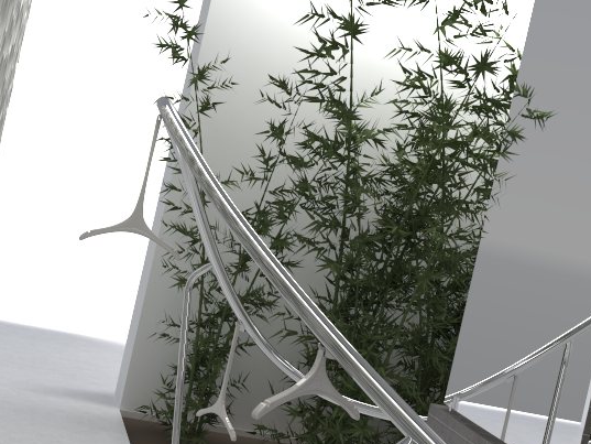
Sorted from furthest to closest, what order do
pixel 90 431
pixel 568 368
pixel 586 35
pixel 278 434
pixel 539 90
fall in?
pixel 278 434, pixel 90 431, pixel 539 90, pixel 586 35, pixel 568 368

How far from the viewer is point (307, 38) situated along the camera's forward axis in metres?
7.29

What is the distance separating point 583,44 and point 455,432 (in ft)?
5.68

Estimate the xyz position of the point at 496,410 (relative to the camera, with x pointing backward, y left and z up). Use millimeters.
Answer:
(-4079, -829, -775)

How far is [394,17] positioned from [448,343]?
2.50 m

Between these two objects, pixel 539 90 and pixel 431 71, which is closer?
pixel 539 90

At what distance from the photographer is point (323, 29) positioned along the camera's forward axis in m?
7.32

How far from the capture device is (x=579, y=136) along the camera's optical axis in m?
3.90

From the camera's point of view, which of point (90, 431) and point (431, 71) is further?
point (431, 71)

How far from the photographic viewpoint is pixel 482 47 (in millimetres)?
7661

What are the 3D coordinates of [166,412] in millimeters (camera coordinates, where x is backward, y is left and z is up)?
(-6625, 873, -1289)

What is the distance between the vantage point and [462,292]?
7384mm

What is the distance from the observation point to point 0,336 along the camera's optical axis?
8705 mm

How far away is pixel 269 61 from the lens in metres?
7.23

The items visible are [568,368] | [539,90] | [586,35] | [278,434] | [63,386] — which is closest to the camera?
[568,368]

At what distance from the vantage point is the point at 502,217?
4374 mm

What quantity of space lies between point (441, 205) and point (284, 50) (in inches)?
64.6

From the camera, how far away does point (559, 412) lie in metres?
3.65

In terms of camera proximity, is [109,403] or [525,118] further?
[109,403]

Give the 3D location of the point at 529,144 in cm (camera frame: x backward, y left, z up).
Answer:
(-427, -102, 34)

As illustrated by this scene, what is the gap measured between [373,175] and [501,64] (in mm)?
1593

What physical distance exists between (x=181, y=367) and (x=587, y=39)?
8.33ft

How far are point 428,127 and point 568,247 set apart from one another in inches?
129
